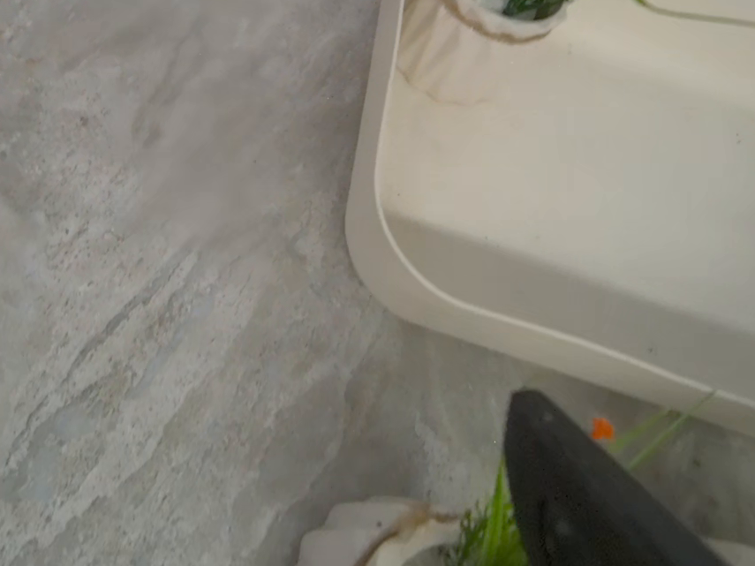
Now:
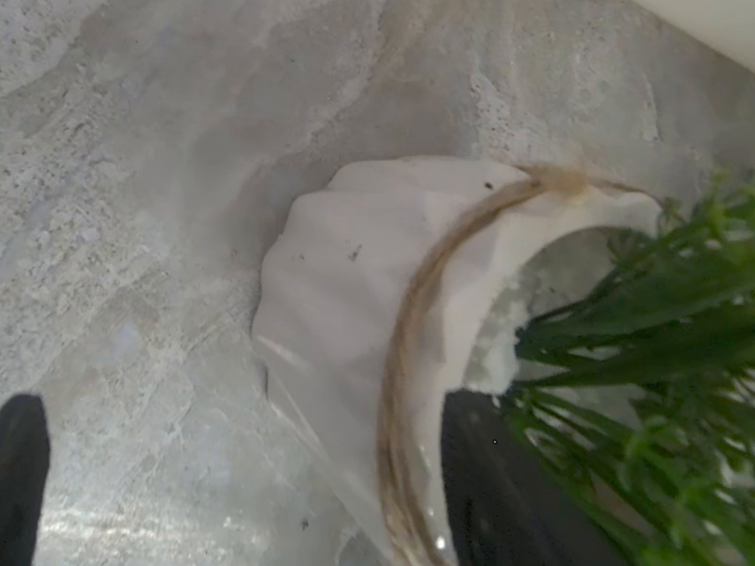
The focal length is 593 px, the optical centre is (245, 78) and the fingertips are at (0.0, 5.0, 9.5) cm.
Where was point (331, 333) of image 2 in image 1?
out of view
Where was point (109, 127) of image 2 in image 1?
[182, 495]
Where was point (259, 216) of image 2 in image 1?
[280, 551]
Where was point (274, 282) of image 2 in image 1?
out of view
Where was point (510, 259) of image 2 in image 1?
out of view
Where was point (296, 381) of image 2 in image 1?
out of view
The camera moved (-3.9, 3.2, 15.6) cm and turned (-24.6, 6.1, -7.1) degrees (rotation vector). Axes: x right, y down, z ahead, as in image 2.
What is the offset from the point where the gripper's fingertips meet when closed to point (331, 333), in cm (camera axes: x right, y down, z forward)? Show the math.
Same point in image 1: out of view, so can't triangulate
Estimated depth ≈ 13.2 cm
Right of the camera ≈ 1.9 cm
Down from the camera ≈ 5.3 cm
From the fingertips = (right, down, depth) - fingertips = (1.9, 5.3, 13.2) - (0.0, 5.0, 9.5) = (1.9, 0.3, 3.7) cm
Between the fingers? no
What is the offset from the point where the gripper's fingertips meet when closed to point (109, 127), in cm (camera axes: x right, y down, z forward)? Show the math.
Same point in image 1: (182, 495)
Lens distortion: small, but non-square pixels can throw off triangulation
Estimated depth ≈ 16.5 cm
Right of the camera = (x - centre x) × depth / focal length = (109 - 245) × 16.5 / 593 = -3.8 cm
Down from the camera = (y - centre y) × depth / focal length = (127 - 78) × 16.5 / 593 = 1.4 cm
From the fingertips = (right, down, depth) - fingertips = (-3.8, 1.4, 16.5) - (0.0, 5.0, 9.5) = (-3.8, -3.6, 7.0) cm
Between the fingers? no
